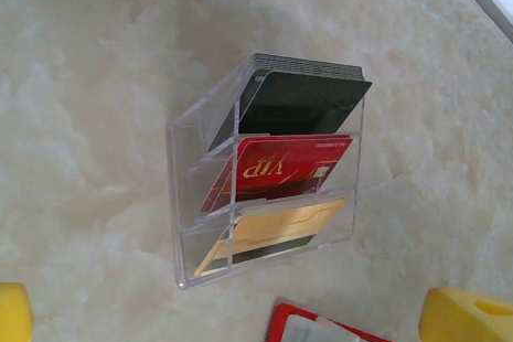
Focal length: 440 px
The straight-line distance between the gripper tips and the credit cards at 287,170 is 6.2 inches.
